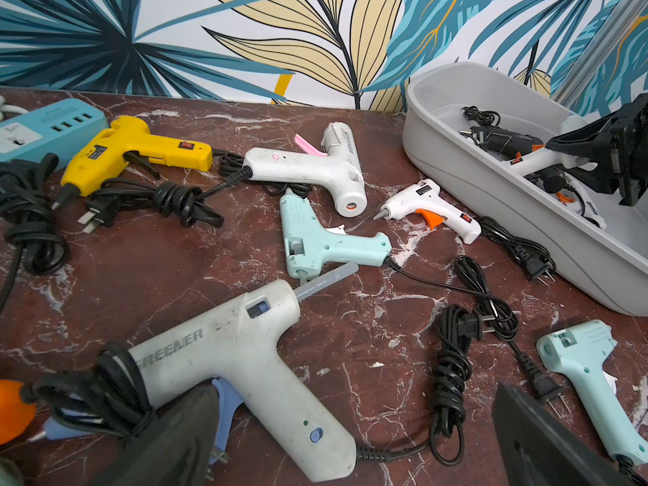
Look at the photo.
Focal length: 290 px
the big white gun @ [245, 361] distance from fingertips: 146 millimeters.
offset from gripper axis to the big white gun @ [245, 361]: Left by 79 millimeters and down by 86 millimeters.
